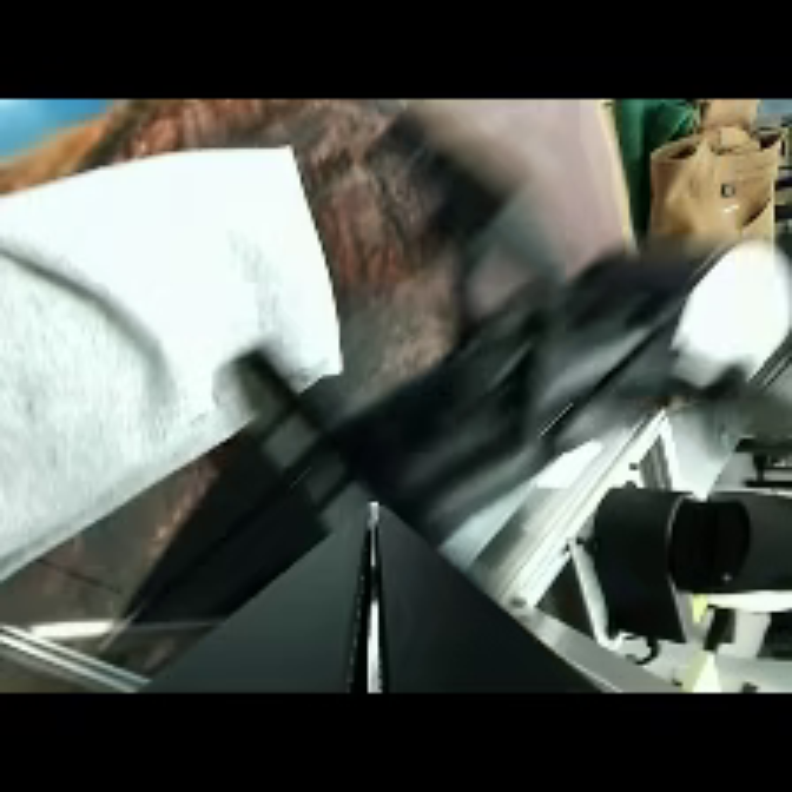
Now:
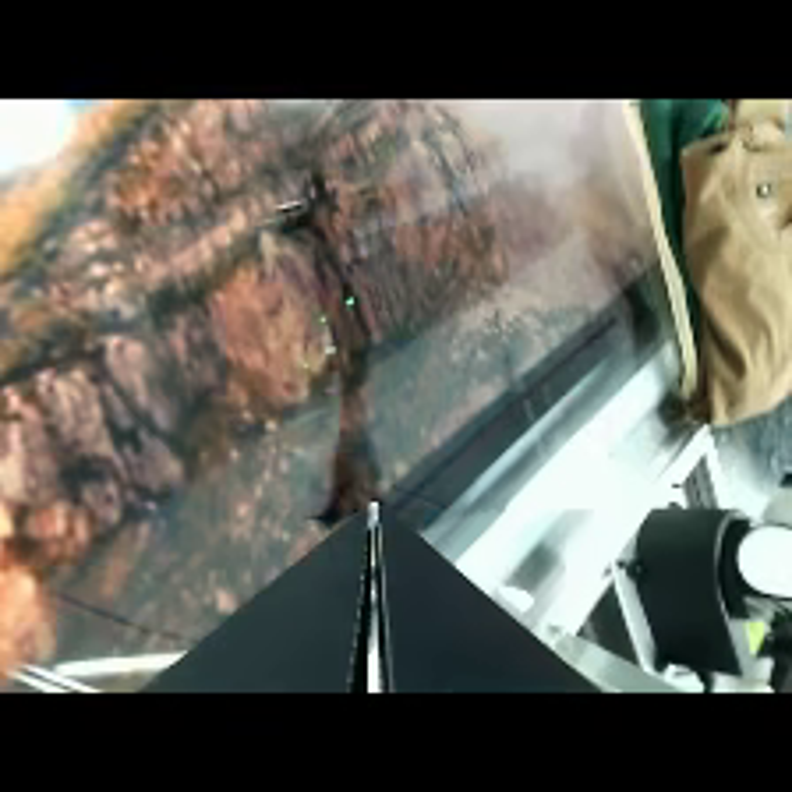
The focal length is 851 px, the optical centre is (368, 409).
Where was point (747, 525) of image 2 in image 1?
[699, 506]
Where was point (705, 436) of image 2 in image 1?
[662, 419]
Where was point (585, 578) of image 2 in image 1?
[546, 554]
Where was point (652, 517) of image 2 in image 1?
[609, 496]
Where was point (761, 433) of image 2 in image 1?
[714, 409]
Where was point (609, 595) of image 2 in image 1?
[567, 570]
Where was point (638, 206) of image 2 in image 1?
[608, 201]
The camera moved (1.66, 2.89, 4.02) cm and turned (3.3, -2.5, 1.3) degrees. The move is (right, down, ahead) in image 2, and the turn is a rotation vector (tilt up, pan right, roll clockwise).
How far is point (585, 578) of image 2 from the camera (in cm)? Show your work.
Match in image 1: (546, 554)
Lens distortion: small
Corrected for the turn = (546, 554) rotated by (-3.3, 2.5, -1.3) degrees = (591, 602)
Parallax in y = 602 - 578 = 24 px
Pixels from centre = 602 - 409 = 193 px
Depth = (focal length * move down - pixels from centre * move ahead) / parallax = (851 * 2.89 - 193 * 4.02) / 24 = (2459.39 - 775.86) / 24 = 1683.53 / 24 = 70.1 cm
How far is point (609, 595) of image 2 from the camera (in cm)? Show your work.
Match in image 1: (567, 570)
Lens distortion: small
Corrected for the turn = (567, 570) rotated by (-3.3, 2.5, -1.3) degrees = (614, 618)
Parallax in y = 618 - 595 = 23 px
Pixels from centre = 618 - 409 = 209 px
Depth = (focal length * move down - pixels from centre * move ahead) / parallax = (851 * 2.89 - 209 * 4.02) / 23 = (2459.39 - 840.18) / 23 = 1619.21 / 23 = 70.4 cm
